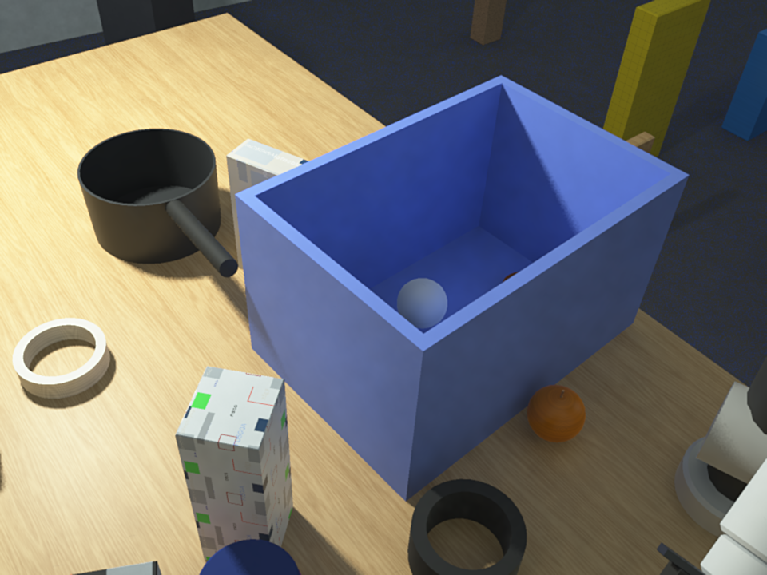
- Farther one, the pot at x=149, y=180 or the box at x=236, y=458?
(A) the box (B) the pot
- (B)
- How far away does the spot at pixel x=361, y=269 sit from the point where this was shot?
(A) 149.1 centimetres (B) 94.2 centimetres
- (B)
- Which one is more in the foreground, the spot at pixel x=748, y=123 or the spot at pixel x=264, y=516?
(A) the spot at pixel x=264, y=516 (B) the spot at pixel x=748, y=123
- (A)
- Given the spot at pixel x=586, y=268 and the spot at pixel x=393, y=271, return the one closer to the camera.
(A) the spot at pixel x=393, y=271 (B) the spot at pixel x=586, y=268
- (B)
- Compute the depth of the spot at pixel x=415, y=537 in camera coordinates.
(A) 68.7 centimetres (B) 325.1 centimetres (C) 149.4 centimetres
- (A)
